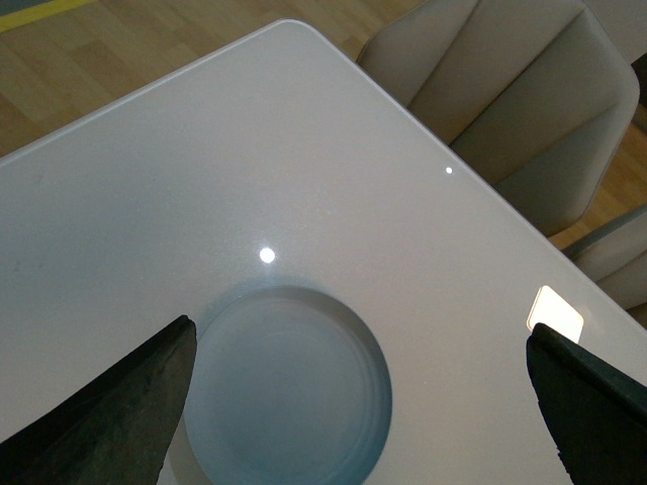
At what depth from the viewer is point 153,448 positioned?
81 mm

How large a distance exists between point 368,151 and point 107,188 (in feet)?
1.118

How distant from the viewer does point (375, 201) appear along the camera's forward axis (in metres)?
0.541

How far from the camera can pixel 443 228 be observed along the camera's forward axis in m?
0.566

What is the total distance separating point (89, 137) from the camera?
0.432 meters

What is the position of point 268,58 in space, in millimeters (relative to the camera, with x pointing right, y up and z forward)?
(-79, 276, 586)

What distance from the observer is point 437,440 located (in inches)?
16.49

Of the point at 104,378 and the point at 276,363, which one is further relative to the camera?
the point at 276,363

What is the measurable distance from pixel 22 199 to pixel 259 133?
0.267m

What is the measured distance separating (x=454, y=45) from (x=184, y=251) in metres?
0.589

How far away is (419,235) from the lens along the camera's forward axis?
0.543 meters

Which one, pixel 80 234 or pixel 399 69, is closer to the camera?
pixel 80 234

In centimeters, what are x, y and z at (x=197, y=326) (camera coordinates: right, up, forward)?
(-11.9, -7.7, 38.5)

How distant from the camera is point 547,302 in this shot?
57.7cm

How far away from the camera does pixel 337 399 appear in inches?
15.59

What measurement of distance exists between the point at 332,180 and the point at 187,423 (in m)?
0.331

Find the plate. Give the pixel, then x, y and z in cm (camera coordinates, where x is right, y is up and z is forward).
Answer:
[287, 388], at (-3.3, -13.5, 38.3)

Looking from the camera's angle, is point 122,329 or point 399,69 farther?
point 399,69
